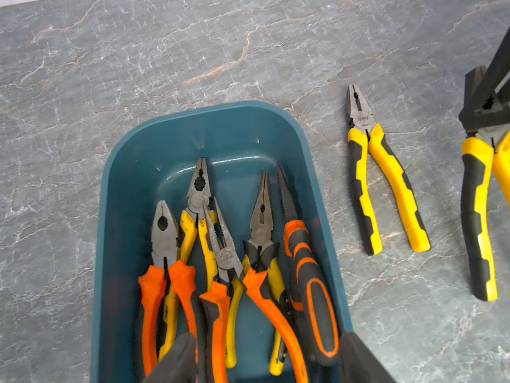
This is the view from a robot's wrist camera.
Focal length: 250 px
measured fingertip distance to the yellow-and-black pliers seen at x=366, y=136 = 22cm
measured fingertip distance to the dark teal storage box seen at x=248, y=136 = 18cm
